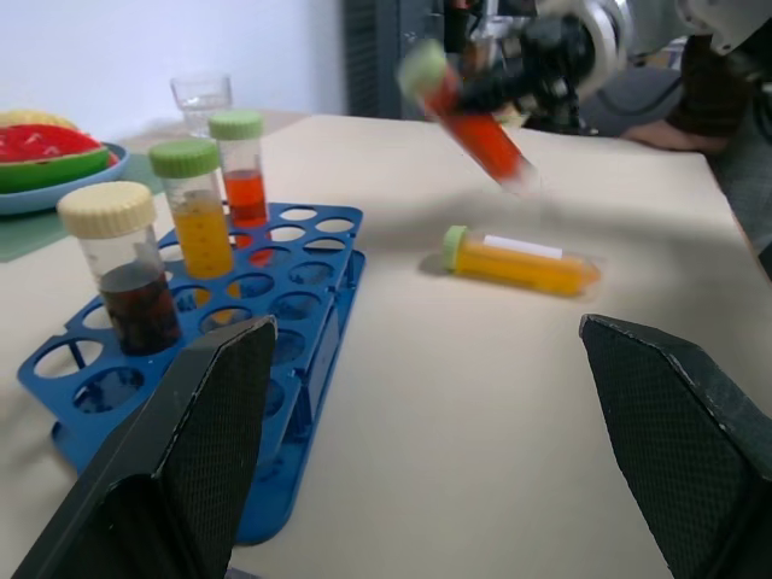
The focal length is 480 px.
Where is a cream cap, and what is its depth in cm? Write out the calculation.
Position in the image: (105, 210)
Opposite edges: (62, 220), (152, 200)
Size in pixels = √((152 - 62)² + (220 - 200)²) = 92 px
Actual size ≈ 3.5 cm
Distance from the camera = focal length · actual size / size in pixels = 480 · 3.5 / 92 = 18.3 cm
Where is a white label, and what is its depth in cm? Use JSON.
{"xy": [497, 241], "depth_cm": 35.6}
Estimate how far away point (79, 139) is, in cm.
52.4
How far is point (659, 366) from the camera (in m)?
0.073
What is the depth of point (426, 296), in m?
0.344
